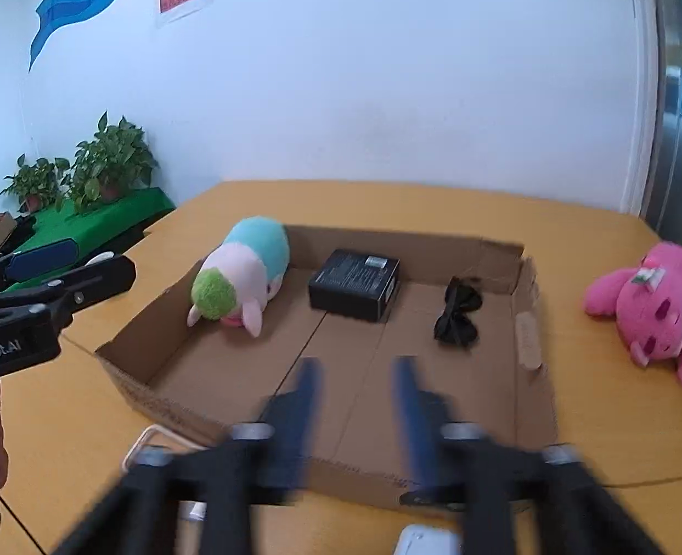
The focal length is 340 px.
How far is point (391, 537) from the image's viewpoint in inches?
8.46

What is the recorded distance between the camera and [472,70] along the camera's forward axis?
0.687 meters

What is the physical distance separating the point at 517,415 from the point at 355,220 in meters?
0.531

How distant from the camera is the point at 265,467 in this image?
0.071 metres

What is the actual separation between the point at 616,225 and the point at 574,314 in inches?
18.04

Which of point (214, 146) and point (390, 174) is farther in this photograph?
point (214, 146)

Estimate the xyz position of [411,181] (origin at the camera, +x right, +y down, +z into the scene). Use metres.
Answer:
(0.199, -0.272, 0.916)

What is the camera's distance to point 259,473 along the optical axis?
69mm

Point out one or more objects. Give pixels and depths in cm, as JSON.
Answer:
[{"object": "pastel plush", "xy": [241, 282], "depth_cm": 40.3}, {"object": "shallow cardboard box", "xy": [532, 337], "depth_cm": 29.2}, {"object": "black box", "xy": [356, 276], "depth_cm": 45.1}]

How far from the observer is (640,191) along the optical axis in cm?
65.3

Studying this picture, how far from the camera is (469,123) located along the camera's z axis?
0.769 m

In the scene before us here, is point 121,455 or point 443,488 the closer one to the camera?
point 443,488

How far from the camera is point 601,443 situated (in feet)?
0.786

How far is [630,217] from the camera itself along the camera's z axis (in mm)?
673

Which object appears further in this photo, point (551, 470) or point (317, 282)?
point (317, 282)

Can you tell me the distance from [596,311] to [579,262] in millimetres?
170

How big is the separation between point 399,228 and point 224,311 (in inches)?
16.08

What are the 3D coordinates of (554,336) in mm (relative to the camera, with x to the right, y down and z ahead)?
(284, 78, 381)
